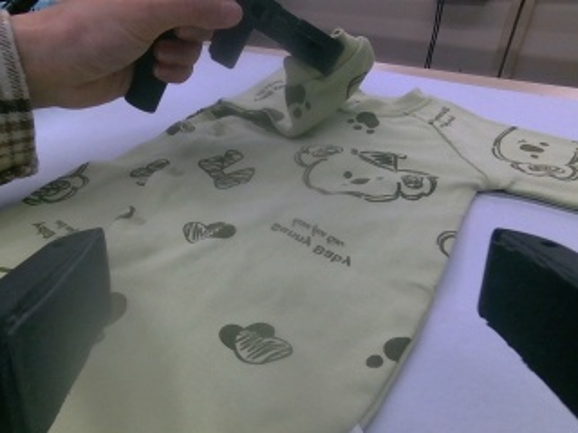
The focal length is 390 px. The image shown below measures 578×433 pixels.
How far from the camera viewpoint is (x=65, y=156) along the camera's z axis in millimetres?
313

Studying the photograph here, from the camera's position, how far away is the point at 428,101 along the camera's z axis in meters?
0.361

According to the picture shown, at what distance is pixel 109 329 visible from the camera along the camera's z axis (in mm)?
168

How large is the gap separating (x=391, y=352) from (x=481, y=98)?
31.8 centimetres

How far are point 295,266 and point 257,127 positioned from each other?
0.522ft

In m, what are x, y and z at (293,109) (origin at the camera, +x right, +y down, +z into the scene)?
(0.003, -0.083, 0.303)

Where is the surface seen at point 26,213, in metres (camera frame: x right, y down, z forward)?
(-0.173, -0.002, 0.244)

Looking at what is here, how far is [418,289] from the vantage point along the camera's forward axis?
0.632 ft

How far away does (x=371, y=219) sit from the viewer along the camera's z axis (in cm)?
23.4

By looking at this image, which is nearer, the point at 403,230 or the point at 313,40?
the point at 403,230

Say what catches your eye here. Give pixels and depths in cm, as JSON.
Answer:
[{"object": "lifted sleeve", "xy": [326, 76], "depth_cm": 28.3}, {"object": "romper", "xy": [280, 244], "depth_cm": 21.9}]

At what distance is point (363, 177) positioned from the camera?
27.2 cm

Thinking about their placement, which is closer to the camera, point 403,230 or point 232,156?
point 403,230

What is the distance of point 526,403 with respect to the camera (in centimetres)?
15.2

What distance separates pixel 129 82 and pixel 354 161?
0.169m

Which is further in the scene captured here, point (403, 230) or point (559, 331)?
point (403, 230)

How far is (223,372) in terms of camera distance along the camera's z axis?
0.502 ft
